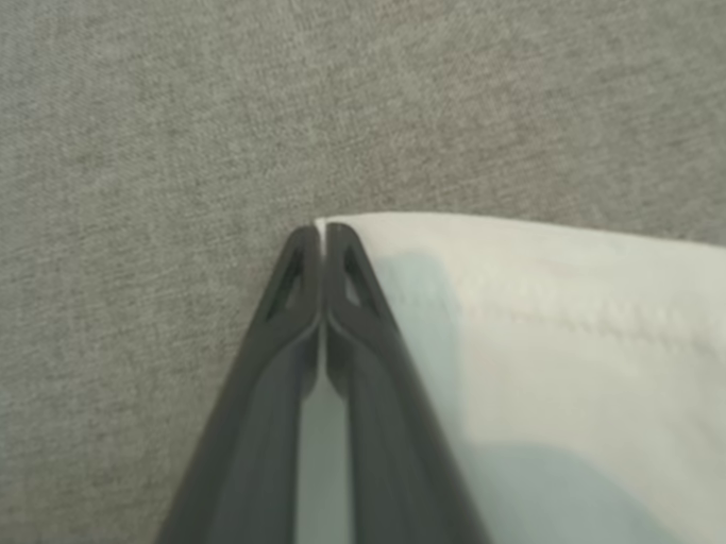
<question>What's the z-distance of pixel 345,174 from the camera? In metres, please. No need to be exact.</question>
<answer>0.10</answer>
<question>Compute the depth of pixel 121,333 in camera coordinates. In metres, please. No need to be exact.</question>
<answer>0.10</answer>
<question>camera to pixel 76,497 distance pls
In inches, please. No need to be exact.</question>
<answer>4</answer>
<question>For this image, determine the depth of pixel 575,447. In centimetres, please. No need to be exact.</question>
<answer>9</answer>
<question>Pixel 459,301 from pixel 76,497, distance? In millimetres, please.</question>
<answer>78</answer>
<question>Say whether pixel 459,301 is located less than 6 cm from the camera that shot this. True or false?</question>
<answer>false</answer>
